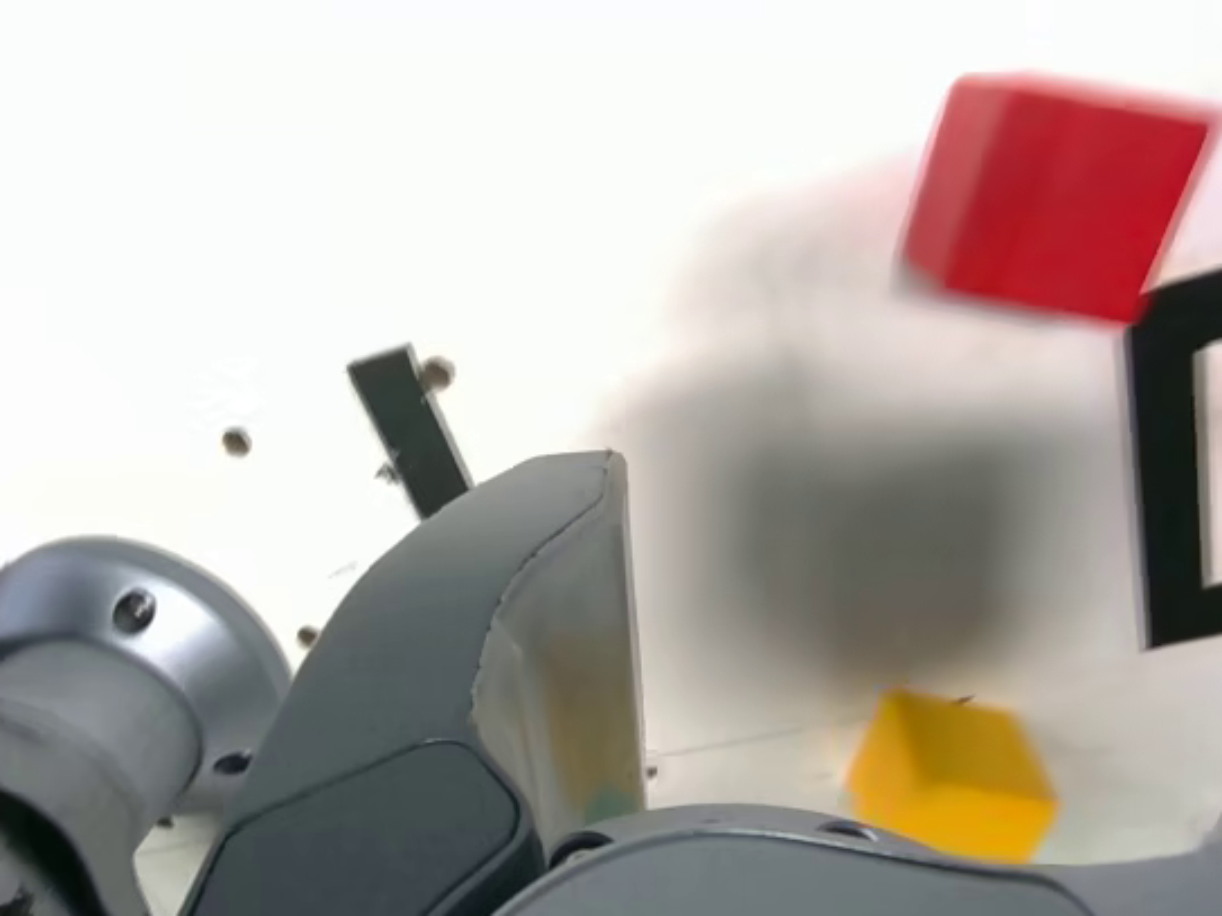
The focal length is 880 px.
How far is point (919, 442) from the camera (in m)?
0.231
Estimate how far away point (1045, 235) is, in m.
0.167
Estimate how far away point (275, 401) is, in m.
0.242
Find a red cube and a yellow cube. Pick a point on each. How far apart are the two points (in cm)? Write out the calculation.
Red cube: pixel (1056, 199), depth ≈ 16.4 cm
Yellow cube: pixel (948, 777), depth ≈ 23.4 cm
Gap across the image ≈ 12.8 cm
Depth gap = 23.4 - 16.4 = 7.0 cm
Distance = sqrt(gap across the image^2 + depth gap^2) = sqrt(12.8^2 + 7.0^2) = 14.6 cm
